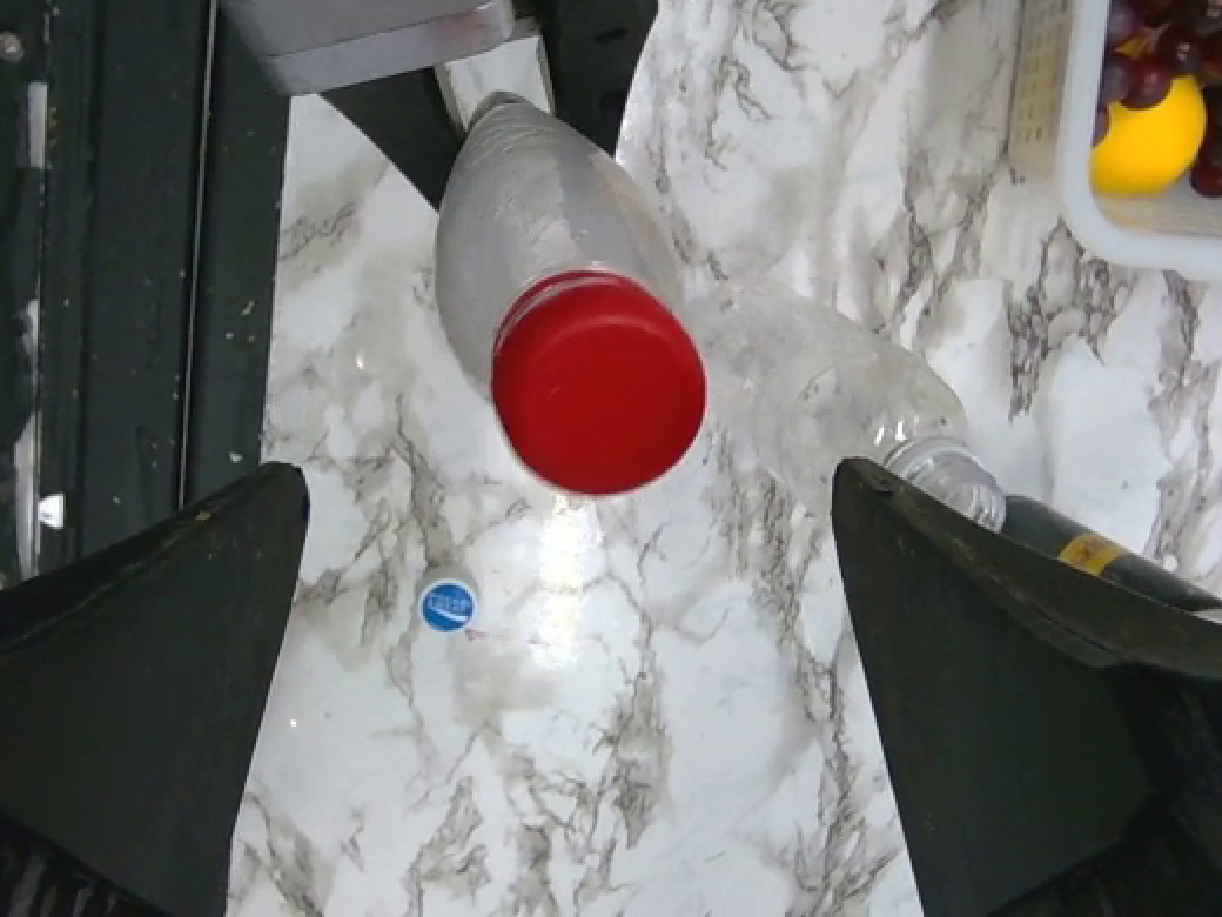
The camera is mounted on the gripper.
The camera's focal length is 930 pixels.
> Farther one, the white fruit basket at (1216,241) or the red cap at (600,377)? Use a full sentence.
Between the white fruit basket at (1216,241) and the red cap at (600,377), the more distant from the lens is the white fruit basket.
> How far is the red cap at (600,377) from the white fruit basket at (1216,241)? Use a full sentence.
Measured in 3D, the distance from the red cap at (600,377) to the white fruit basket at (1216,241) is 34.4 cm.
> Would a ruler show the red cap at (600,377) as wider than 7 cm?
No
